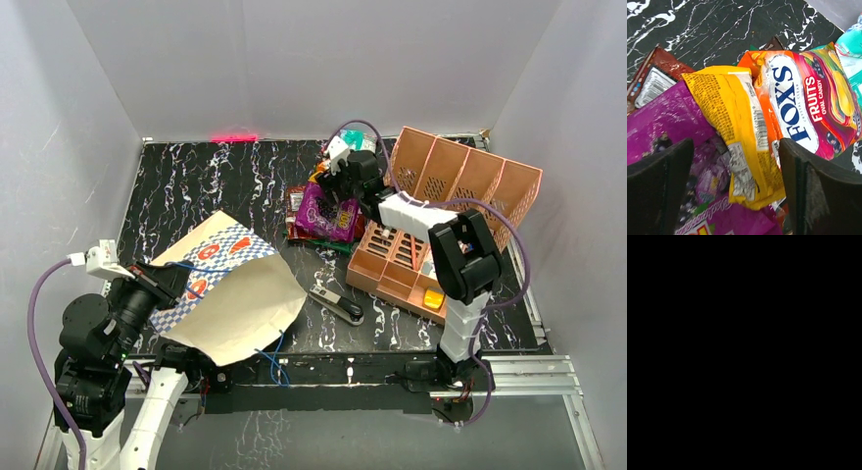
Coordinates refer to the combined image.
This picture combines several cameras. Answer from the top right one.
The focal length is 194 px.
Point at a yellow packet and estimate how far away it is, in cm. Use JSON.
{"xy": [737, 127], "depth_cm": 13.5}
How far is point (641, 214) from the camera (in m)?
0.069
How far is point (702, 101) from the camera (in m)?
0.143
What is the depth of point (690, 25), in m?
0.275
